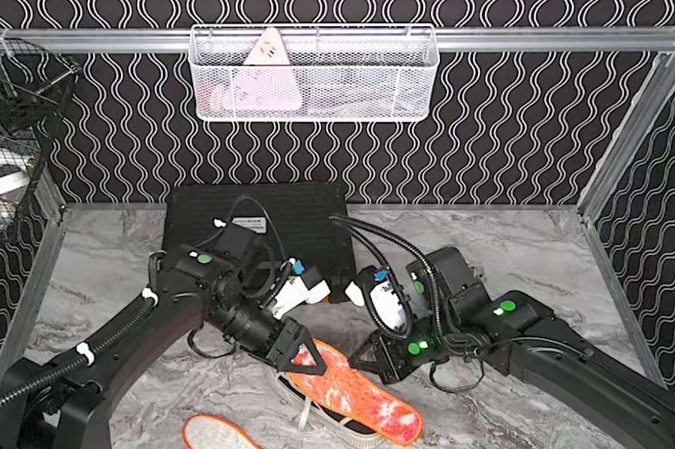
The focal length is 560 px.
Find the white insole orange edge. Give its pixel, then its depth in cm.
(222, 445), 89.1 cm
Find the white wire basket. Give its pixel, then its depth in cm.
(263, 72), 94.1 cm
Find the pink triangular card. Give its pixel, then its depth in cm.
(279, 89), 88.9 cm
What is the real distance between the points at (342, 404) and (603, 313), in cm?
59.9
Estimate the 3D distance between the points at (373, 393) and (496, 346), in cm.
25.5
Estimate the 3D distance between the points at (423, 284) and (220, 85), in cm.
47.0
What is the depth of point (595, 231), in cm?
125.4
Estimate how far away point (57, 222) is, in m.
1.245
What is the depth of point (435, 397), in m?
0.943
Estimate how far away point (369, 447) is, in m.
0.878
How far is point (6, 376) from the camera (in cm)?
47.2
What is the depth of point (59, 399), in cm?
49.8
